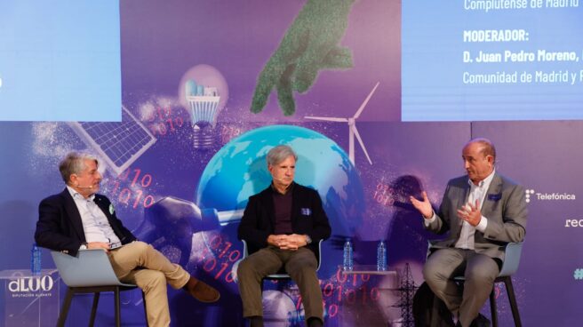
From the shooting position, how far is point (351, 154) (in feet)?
17.9

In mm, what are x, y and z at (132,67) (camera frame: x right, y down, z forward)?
(-1226, -739, 5371)

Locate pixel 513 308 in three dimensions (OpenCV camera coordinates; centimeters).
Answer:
(147, 96, 461)

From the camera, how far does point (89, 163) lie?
455cm

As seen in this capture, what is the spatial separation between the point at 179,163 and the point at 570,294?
3200mm

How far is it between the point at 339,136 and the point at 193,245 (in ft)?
4.68

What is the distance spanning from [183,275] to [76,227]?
77 cm

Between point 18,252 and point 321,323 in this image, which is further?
point 18,252

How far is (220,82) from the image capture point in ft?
17.8

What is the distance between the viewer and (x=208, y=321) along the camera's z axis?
546 centimetres

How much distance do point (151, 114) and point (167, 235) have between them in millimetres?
949

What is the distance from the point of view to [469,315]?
438 cm

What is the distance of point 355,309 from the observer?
518 cm

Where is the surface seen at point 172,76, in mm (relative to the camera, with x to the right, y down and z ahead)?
(-922, -673, 5398)

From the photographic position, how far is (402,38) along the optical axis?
5.45m

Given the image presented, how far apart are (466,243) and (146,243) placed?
2.26 metres

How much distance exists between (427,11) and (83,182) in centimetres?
290

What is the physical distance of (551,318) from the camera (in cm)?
540

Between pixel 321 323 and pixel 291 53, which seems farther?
pixel 291 53

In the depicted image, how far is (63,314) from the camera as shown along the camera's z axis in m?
4.34
